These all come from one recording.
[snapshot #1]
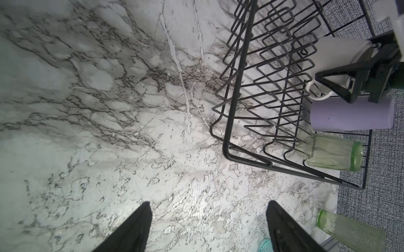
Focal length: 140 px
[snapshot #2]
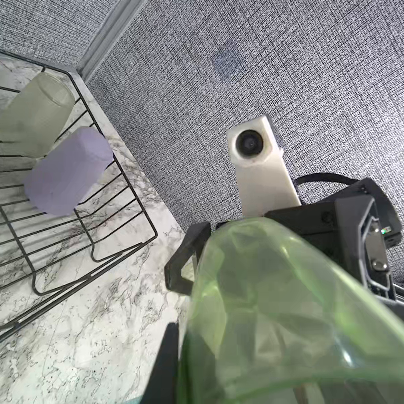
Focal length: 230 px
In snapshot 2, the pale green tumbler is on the left.
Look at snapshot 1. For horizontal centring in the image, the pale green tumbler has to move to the left.
